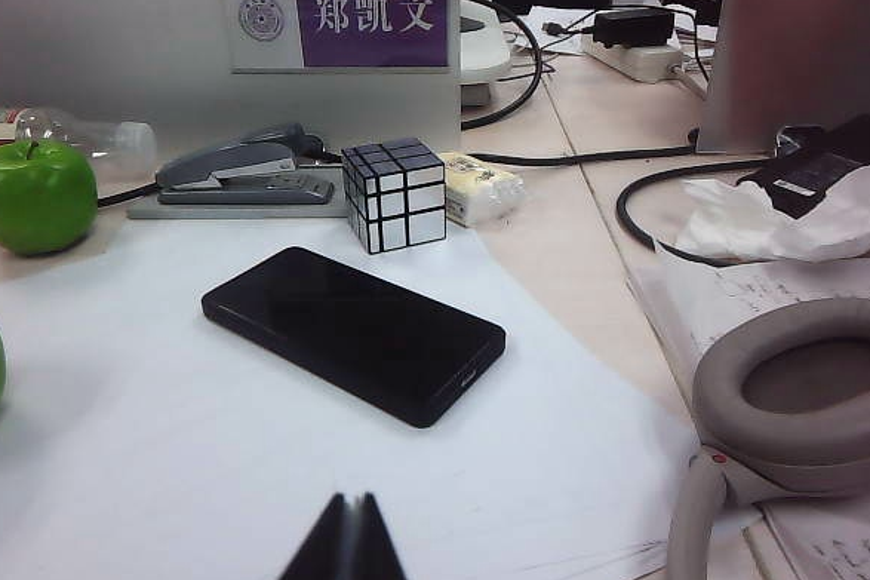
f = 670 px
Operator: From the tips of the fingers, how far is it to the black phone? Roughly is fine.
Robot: approx. 272 millimetres
